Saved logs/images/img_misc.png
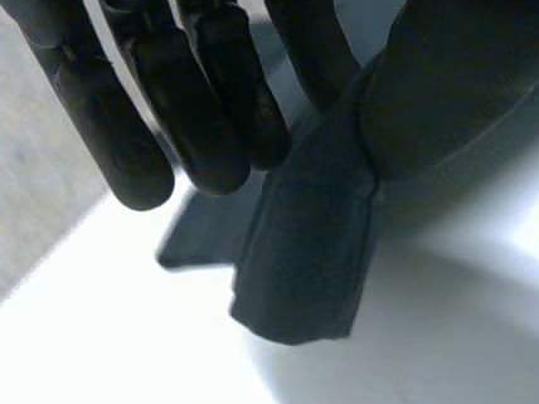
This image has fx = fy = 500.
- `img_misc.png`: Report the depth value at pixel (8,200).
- around 56 cm
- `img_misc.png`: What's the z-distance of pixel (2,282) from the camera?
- around 57 cm
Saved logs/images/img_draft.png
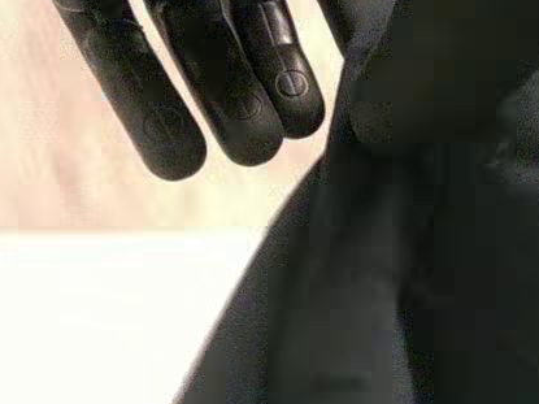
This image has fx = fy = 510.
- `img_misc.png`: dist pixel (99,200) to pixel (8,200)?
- around 10 cm
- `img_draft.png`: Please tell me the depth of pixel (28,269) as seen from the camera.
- around 63 cm
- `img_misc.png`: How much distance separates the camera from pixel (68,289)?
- around 47 cm
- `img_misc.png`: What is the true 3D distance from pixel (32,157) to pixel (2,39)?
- around 13 cm
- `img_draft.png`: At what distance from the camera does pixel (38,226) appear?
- around 72 cm
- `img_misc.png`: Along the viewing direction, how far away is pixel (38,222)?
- around 58 cm
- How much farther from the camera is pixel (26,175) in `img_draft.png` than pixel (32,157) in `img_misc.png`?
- 13 cm
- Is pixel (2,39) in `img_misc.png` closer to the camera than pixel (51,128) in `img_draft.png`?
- yes
